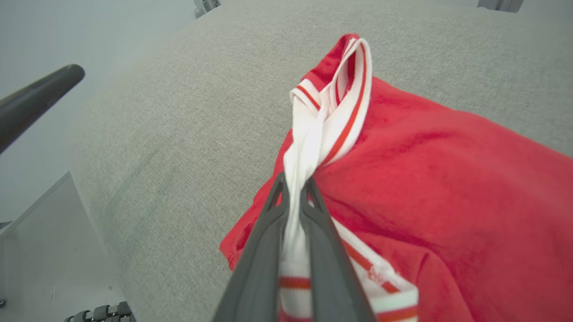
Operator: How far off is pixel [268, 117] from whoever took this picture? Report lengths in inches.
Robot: 8.5in
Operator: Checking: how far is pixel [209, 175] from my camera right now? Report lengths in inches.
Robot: 7.9in
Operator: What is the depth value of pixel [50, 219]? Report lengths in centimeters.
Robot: 85.0cm
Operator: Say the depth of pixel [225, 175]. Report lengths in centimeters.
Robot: 19.6cm
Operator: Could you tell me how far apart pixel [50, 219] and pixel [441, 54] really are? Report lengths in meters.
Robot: 1.325m
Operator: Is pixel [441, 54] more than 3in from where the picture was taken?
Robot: yes
